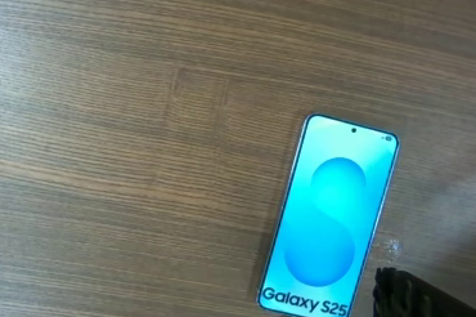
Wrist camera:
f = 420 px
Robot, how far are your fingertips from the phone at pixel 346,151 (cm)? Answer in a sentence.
The separation between the fingertips and the phone at pixel 346,151 measures 23.3 centimetres.

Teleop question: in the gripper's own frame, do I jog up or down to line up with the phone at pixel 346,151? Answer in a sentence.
In the tool frame, pointing straight at the phone at pixel 346,151 requires the gripper to move down.

